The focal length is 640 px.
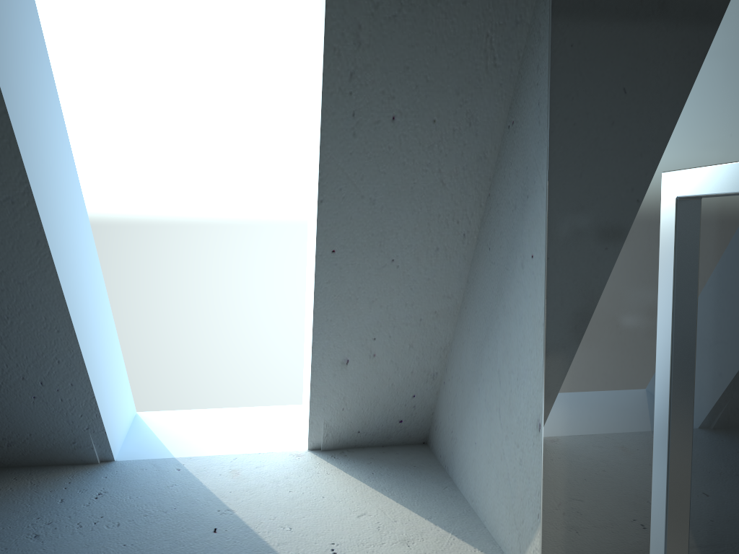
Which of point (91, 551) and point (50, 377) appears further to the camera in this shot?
point (50, 377)

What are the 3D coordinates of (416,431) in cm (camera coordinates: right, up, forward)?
(17, -56, 231)

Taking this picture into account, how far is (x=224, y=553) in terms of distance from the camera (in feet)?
5.18

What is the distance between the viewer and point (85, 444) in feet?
6.96

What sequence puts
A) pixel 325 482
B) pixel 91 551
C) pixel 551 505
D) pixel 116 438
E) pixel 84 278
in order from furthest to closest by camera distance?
1. pixel 116 438
2. pixel 325 482
3. pixel 84 278
4. pixel 91 551
5. pixel 551 505

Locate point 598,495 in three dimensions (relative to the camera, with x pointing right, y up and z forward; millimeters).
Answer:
(398, -380, 1110)

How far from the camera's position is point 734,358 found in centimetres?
78

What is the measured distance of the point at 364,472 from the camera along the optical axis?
2092 mm

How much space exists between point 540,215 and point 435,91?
1.22ft

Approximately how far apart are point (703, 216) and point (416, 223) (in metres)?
0.91

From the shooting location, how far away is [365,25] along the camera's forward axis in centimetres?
133

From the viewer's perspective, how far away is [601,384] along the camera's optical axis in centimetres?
109

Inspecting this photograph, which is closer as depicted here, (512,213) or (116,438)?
(512,213)

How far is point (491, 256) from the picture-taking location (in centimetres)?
163

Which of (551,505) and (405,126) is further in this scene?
(405,126)

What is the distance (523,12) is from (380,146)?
16.7 inches

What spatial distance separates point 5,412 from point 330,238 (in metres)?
1.18

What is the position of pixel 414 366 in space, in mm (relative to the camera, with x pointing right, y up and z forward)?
(146, -291, 2073)

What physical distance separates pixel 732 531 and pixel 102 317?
185 cm

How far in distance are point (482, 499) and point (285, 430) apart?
0.95 m

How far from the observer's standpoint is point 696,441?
0.85 meters

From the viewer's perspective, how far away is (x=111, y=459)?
2.20 m

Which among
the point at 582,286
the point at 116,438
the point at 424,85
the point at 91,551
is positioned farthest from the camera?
the point at 116,438
